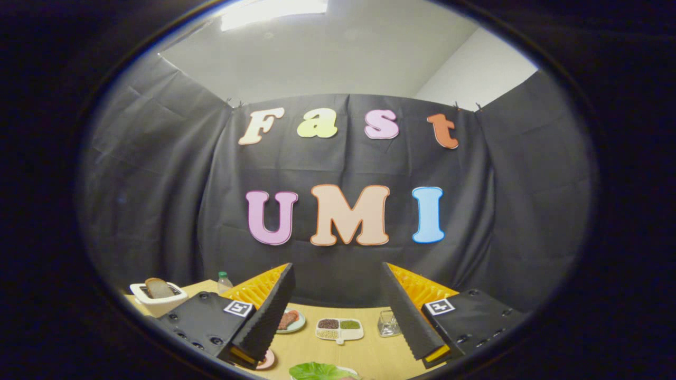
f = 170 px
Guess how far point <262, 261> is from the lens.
Point <262, 261> sits about 729 millimeters away.

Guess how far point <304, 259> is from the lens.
Point <304, 259> sits about 723 millimeters away.

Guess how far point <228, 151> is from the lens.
Point <228, 151> sits about 854 millimeters away.

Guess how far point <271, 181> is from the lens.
Point <271, 181> sits about 802 millimeters away.

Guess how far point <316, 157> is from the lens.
Point <316, 157> sits about 813 millimeters away.

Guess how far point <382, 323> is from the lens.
Point <382, 323> sits about 382 millimeters away.

